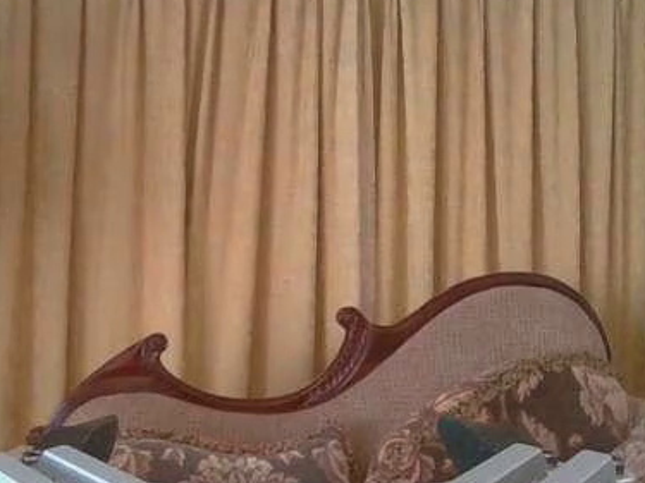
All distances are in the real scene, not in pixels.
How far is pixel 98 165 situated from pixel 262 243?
643 mm

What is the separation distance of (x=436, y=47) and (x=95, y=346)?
5.516ft

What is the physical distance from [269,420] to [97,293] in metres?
0.869

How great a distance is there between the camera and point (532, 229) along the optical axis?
106.81 inches

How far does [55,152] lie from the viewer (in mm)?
2299

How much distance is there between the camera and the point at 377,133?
101.80 inches

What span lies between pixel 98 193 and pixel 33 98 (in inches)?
15.61

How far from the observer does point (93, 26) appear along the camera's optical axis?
92.65 inches

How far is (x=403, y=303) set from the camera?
8.404 ft

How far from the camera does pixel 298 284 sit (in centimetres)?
245.5

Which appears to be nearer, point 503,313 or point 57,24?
point 503,313

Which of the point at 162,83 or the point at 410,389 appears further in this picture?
the point at 162,83

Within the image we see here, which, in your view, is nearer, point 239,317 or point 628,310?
point 239,317

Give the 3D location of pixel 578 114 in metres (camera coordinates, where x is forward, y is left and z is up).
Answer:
(2.769, -0.983, 0.490)

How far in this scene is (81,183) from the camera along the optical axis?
2.321 meters

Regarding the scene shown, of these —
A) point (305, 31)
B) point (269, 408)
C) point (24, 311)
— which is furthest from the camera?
point (305, 31)

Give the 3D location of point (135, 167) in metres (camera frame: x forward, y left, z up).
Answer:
(2.369, 0.667, 0.263)

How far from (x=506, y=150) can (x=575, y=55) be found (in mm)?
466

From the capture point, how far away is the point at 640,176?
2.819 metres

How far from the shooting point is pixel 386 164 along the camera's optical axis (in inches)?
102.15

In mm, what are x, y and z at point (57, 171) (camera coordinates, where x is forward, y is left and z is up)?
(2297, 925, 248)

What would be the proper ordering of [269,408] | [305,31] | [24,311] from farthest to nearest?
[305,31], [24,311], [269,408]

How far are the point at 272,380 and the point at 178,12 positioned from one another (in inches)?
53.75
